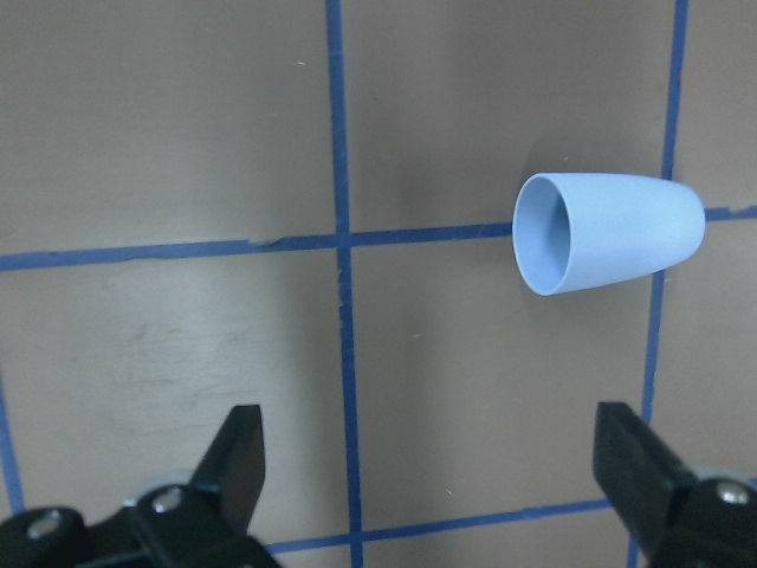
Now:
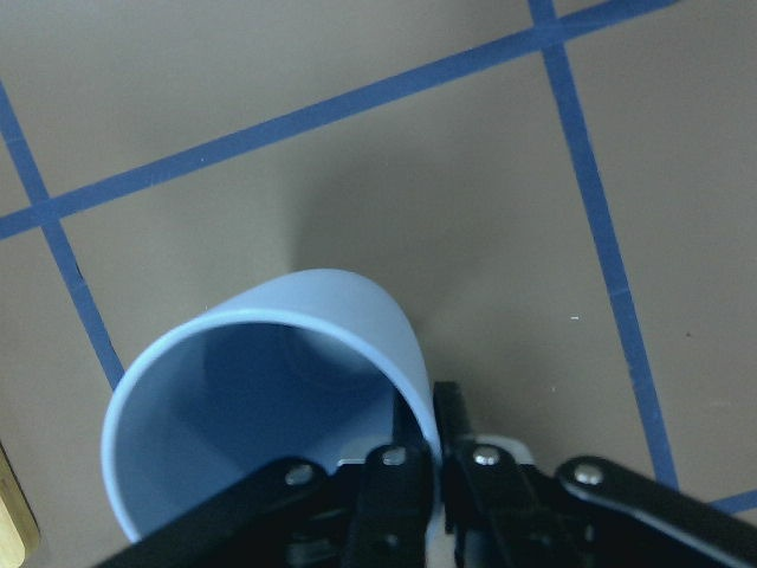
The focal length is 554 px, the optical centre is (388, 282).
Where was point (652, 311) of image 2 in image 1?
[351, 75]
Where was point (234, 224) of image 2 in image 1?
out of view
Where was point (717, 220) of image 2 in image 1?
[404, 21]
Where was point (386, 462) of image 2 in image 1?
on the gripper
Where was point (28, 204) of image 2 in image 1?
out of view
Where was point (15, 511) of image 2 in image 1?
out of view
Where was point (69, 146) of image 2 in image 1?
out of view
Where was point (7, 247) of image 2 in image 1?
out of view
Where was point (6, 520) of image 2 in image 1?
out of view
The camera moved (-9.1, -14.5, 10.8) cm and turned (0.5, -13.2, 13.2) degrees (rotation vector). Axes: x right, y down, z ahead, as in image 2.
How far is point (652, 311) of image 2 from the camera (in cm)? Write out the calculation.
Match in image 1: (351, 75)
Lens distortion: small
With the camera's turn undone = (351, 75) rotated by (-0.5, 13.2, -13.2) degrees = (432, 79)
Parallax in y = 79 - 311 = -232 px
Pixels from centre = 79 - 282 = -203 px
Depth = (focal length * move down - pixels from centre * move ahead) / parallax = (554 * (-14.5) - (-203) * 10.8) / (-232) = (-8033 - (-2192.4)) / (-232) = -5840.6 / (-232) = 25.2 cm
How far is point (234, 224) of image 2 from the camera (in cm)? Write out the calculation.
Match in image 1: out of view, so can't triangulate
Depth by eye: about 25.1 cm
